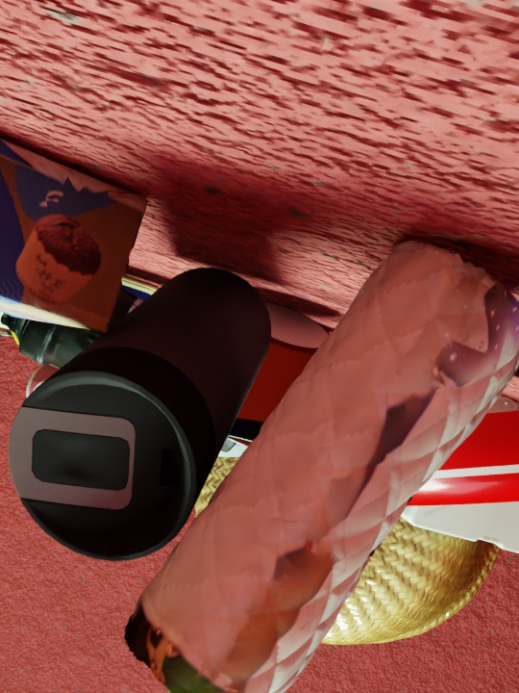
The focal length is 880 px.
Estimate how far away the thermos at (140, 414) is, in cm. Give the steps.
Opposite edges: (216, 268), (79, 553)
Actual size across the line of sight ≈ 16.6 cm
Size in the image = √((216 − 79)² + (553 − 268)²) = 316 px
Depth = focal length × actual size ÷ size in the image = 880 × 16.6 ÷ 316 = 46.2 cm
